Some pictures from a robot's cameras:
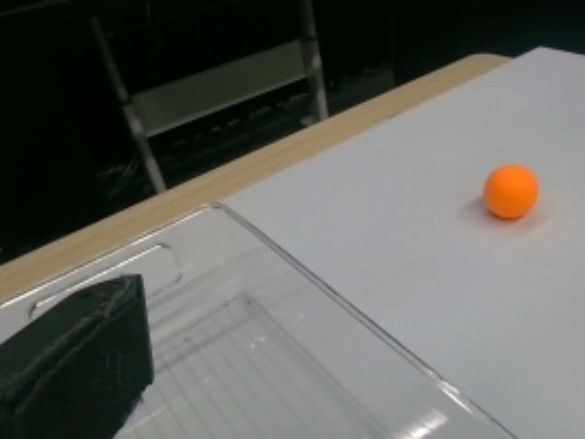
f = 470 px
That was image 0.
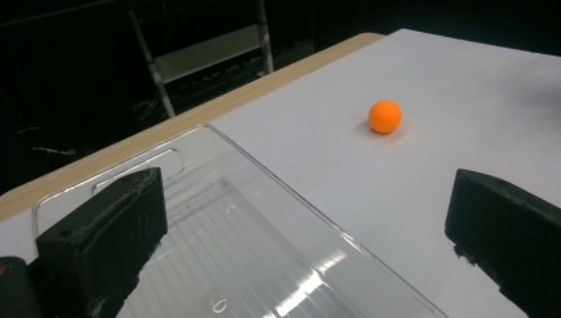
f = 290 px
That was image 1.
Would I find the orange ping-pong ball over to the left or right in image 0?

Right

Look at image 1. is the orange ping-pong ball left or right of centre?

Right

